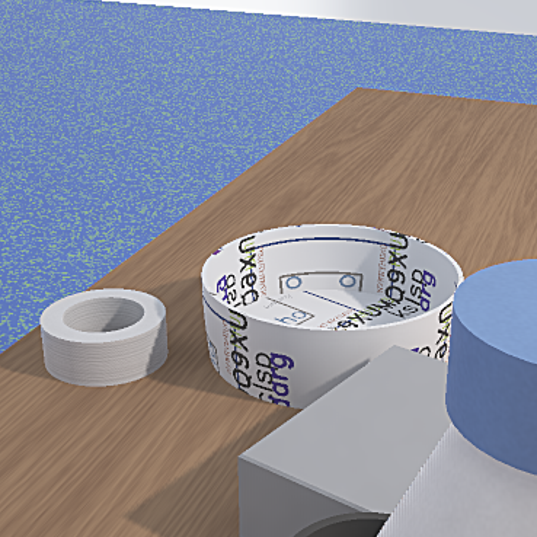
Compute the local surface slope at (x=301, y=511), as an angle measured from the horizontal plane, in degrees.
~90 deg.
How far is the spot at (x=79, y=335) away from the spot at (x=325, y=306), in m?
~0.113 meters.
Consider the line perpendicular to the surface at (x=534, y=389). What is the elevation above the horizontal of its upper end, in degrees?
~0 deg.
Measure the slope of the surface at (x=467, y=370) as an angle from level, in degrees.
~90 deg.
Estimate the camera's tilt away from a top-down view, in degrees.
~66 deg.
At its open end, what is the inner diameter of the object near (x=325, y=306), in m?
~0.102 meters.
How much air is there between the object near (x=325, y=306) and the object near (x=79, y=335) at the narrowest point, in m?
~0.015 meters.
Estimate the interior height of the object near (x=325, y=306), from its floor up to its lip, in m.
~0.031 meters.
